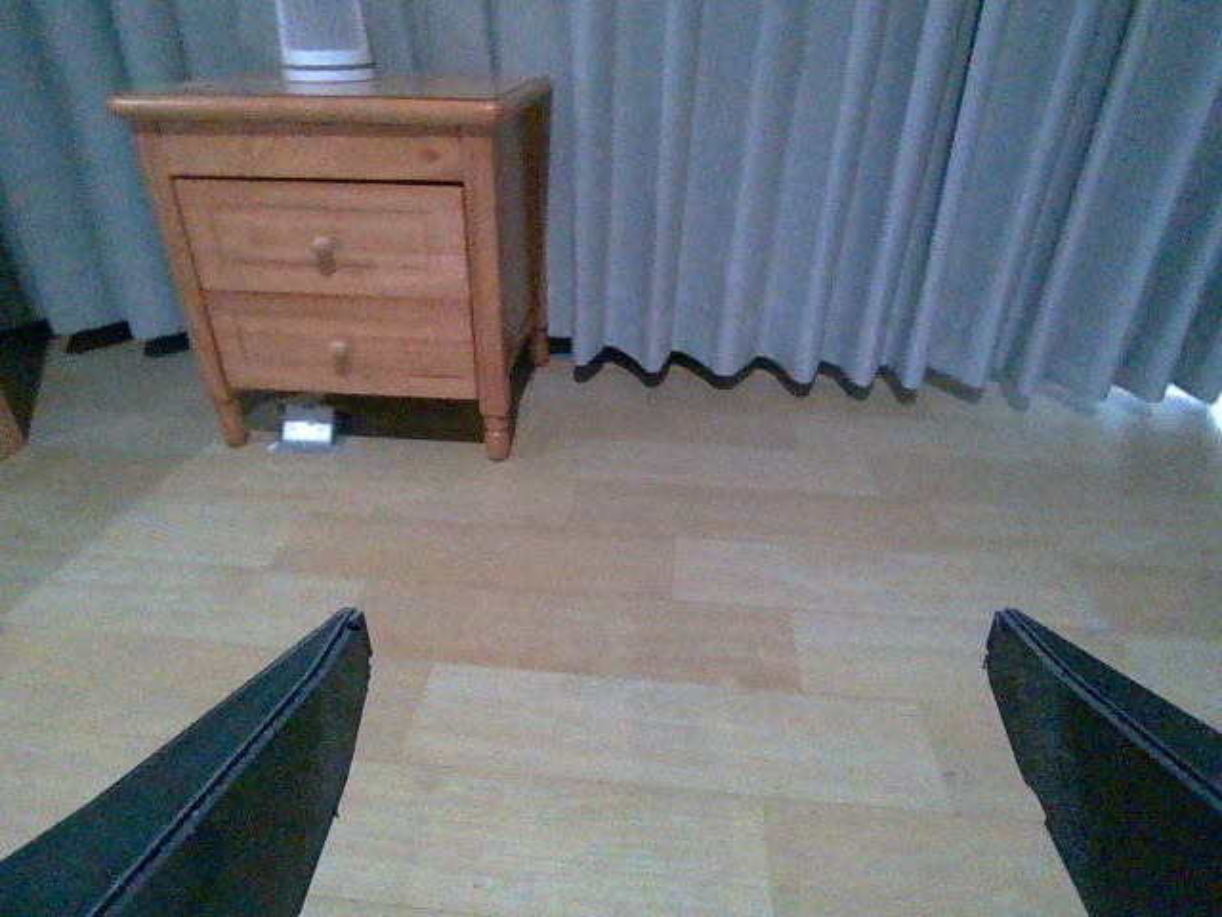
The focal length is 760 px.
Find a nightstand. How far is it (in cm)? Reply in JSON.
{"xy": [354, 224], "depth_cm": 95.5}
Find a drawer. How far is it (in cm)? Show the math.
Location: (264, 237)
Edges: (188, 233), (465, 243)
Apparent size = √((465 - 188)² + (243 - 233)²) = 277 px
Real size ≈ 36.4 cm
Distance = focal length · real size / apparent size = 760 · 36.4 / 277 = 99.9 cm
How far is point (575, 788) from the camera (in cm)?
69.1
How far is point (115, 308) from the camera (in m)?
1.411
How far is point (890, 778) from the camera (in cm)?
69.8
